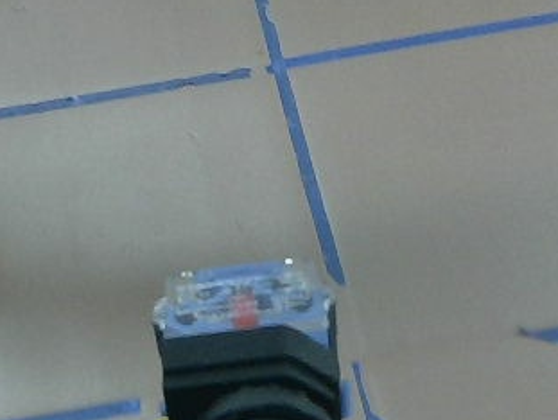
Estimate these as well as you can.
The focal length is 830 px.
How far into the scene is the spot at x=356, y=252, counting from the camera (mm)?

561

What's the distance to the spot at x=284, y=180 from the camera position (mm)?

586

Pick the nearer of the spot at x=530, y=76 and the spot at x=273, y=329.

spot at x=273, y=329

Find which of the spot at x=429, y=13 and the spot at x=357, y=313 lies farther from the camera.

spot at x=429, y=13

Depth to the spot at x=469, y=155, please. Give it in mm.

597

What is the direct line distance between the spot at x=273, y=329 and the spot at x=357, y=313 (mm)?

382

